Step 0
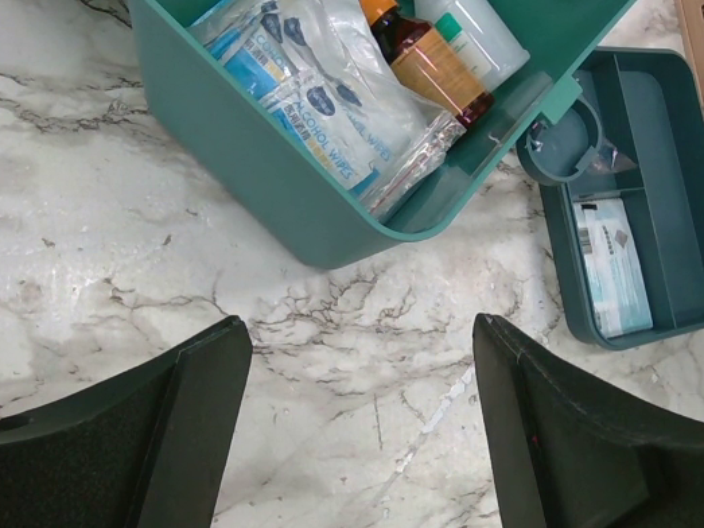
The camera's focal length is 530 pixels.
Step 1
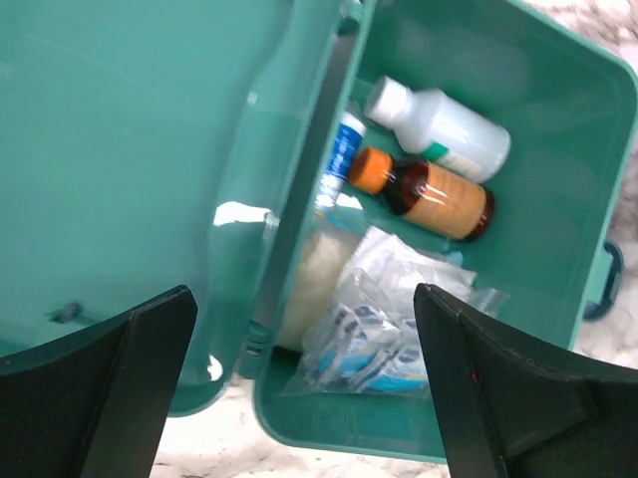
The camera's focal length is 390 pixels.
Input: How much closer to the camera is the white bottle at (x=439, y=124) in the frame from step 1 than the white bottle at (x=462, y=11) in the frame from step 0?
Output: 0.062 m.
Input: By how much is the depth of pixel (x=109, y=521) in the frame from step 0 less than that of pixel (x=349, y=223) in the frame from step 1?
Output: 0.204 m.
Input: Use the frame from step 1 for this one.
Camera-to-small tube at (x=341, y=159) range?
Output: 0.250 m.
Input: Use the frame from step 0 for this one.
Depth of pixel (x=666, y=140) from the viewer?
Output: 0.414 m.
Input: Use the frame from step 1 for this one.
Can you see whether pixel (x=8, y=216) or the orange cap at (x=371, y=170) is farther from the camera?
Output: The orange cap at (x=371, y=170).
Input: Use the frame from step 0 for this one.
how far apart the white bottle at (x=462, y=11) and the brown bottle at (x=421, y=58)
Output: 0.046 m.
